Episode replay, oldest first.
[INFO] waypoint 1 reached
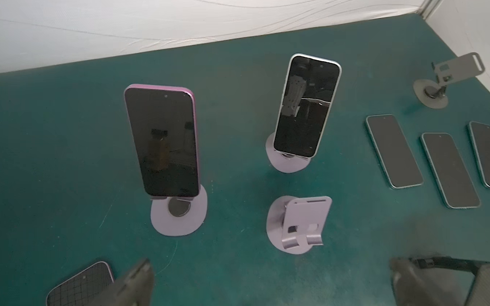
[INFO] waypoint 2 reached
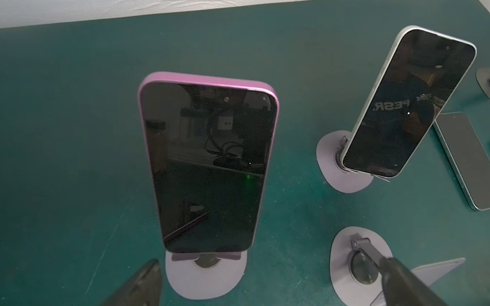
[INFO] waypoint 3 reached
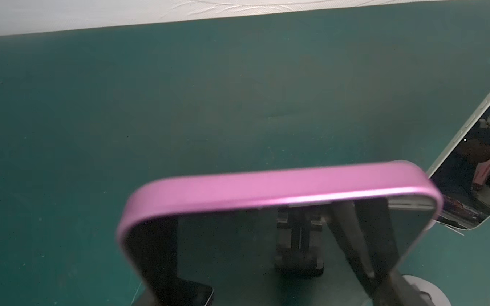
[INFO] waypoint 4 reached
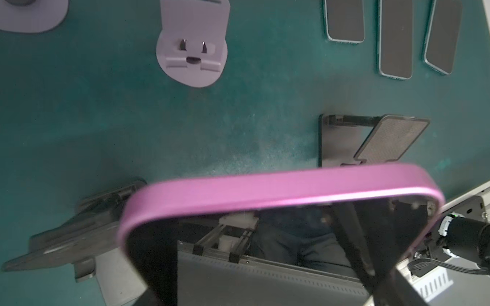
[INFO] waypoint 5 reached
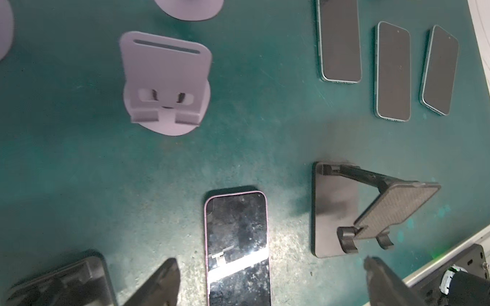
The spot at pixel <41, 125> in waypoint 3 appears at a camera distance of 0.292 metres.
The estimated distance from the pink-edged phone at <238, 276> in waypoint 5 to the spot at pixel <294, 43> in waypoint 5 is 0.279 metres.
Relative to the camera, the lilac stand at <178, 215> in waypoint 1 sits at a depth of 0.387 metres.
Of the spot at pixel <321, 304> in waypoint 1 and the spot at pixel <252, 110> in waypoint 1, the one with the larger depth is the spot at pixel <252, 110> in waypoint 1.
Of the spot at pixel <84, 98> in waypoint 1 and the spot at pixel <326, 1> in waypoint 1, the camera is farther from the spot at pixel <326, 1> in waypoint 1.
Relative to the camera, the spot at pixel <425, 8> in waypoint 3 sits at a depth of 0.384 metres.
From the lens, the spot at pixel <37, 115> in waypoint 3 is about 0.296 metres away.
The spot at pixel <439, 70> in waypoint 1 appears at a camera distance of 0.473 metres.
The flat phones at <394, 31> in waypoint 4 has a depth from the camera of 0.377 metres.
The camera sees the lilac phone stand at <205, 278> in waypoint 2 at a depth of 0.258 metres.
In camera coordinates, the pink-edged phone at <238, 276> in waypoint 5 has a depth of 0.286 metres.
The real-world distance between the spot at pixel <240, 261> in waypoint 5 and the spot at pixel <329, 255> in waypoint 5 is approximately 0.117 metres.
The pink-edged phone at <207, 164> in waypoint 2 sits 0.149 metres from the camera.
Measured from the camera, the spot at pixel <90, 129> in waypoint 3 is 0.293 metres away.
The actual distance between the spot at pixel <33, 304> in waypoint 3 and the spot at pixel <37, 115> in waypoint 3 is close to 0.177 metres.
